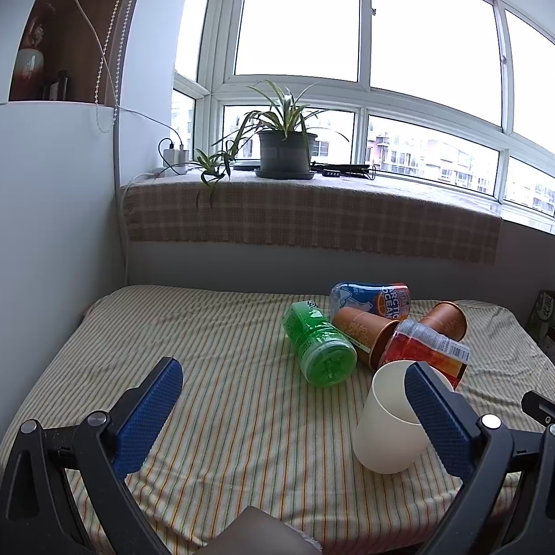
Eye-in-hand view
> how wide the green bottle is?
0.057 m.
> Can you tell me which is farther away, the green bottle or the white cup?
The green bottle.
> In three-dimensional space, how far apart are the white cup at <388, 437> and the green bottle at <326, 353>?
0.122 m.
